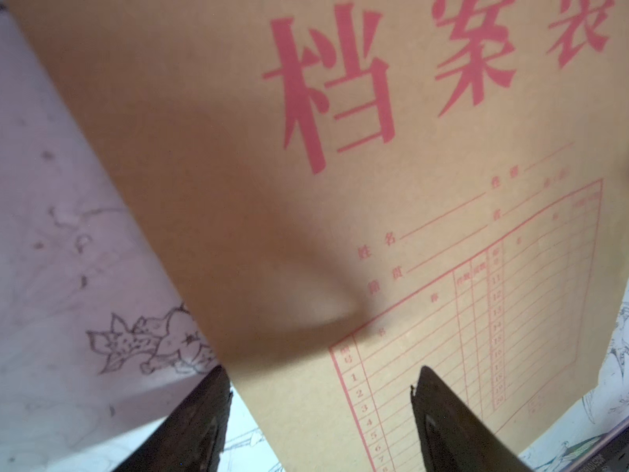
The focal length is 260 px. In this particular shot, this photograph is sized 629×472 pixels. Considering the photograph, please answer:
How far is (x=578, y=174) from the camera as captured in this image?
4.92 inches

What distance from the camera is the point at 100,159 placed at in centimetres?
6.6

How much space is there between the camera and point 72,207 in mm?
67

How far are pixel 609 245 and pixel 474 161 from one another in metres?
0.140

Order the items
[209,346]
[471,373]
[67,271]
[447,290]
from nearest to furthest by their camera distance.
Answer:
[67,271] → [209,346] → [447,290] → [471,373]

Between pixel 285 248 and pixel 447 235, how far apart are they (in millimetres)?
67

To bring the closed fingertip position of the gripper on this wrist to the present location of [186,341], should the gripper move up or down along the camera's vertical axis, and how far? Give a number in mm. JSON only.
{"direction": "up", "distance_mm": 17}

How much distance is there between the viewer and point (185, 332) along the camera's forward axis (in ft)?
0.283

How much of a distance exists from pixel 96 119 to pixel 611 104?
0.655 ft

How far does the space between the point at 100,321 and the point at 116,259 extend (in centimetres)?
1.8

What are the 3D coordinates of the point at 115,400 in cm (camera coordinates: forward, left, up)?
(8.5, 6.1, -4.7)

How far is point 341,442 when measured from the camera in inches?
5.02

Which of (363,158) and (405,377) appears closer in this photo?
(363,158)

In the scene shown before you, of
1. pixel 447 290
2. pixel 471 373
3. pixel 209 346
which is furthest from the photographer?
pixel 471 373

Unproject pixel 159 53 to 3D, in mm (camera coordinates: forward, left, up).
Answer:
(63, 36, 40)

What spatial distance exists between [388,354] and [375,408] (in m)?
0.029

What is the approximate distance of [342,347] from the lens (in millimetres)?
110

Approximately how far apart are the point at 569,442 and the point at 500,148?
0.319 m

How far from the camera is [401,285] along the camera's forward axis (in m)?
0.109

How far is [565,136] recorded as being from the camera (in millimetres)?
113

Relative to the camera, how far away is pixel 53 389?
0.077m

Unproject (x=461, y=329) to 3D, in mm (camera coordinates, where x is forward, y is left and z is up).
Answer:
(132, -75, -44)

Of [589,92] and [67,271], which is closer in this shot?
[67,271]

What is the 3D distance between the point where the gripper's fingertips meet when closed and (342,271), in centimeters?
3.7

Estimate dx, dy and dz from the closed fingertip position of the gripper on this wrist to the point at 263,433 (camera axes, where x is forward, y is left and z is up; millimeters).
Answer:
(13, 24, -26)

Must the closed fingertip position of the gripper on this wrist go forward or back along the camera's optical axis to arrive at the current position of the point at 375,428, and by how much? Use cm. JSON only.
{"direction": "forward", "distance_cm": 3.7}

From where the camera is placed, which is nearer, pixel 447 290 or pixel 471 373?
pixel 447 290
